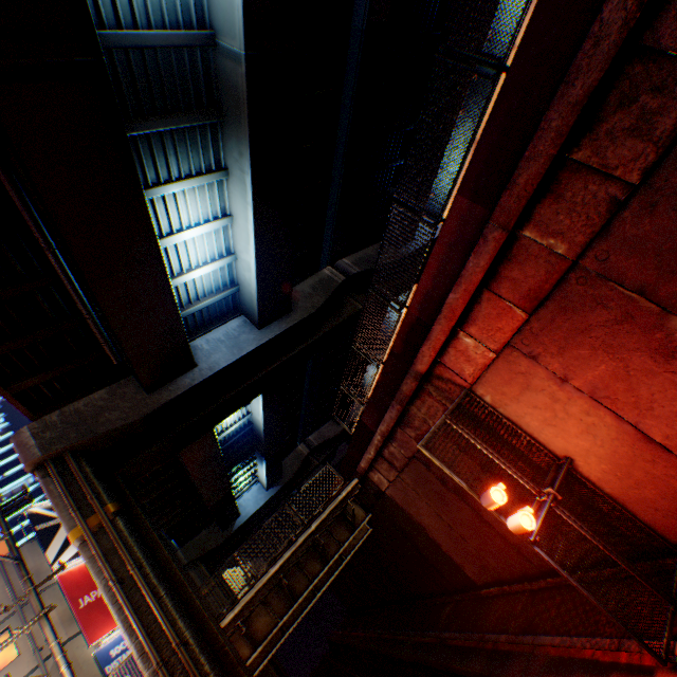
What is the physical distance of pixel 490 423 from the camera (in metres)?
8.26

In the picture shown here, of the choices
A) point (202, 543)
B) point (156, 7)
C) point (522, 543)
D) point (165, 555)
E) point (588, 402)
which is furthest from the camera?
point (202, 543)

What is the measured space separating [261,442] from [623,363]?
25531 millimetres

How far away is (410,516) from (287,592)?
5990 millimetres

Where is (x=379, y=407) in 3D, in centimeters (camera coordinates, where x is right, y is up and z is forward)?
(141, -240, 1172)

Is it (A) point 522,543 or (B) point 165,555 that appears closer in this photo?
(A) point 522,543

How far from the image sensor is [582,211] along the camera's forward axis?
4.88 m

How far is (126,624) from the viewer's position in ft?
31.6

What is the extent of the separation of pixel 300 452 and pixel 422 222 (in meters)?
36.4

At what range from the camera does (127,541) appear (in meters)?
10.9

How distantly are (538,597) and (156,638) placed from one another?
10.8m

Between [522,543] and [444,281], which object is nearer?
[444,281]

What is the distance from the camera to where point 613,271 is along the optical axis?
197 inches

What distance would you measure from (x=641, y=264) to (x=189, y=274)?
13012 mm

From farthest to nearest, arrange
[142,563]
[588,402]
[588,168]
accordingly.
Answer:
[142,563] → [588,402] → [588,168]

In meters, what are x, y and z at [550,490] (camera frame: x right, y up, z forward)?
(4.11, -2.94, 6.56)

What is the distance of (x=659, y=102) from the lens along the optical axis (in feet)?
12.7

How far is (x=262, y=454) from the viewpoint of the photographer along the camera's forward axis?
29.0m

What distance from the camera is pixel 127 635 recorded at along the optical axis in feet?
31.3

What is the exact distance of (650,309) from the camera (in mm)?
4930

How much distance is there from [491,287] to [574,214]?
1.79 metres

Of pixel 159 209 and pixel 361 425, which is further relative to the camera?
pixel 361 425

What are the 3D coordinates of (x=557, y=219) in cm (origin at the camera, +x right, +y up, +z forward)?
(333, 181, 514)
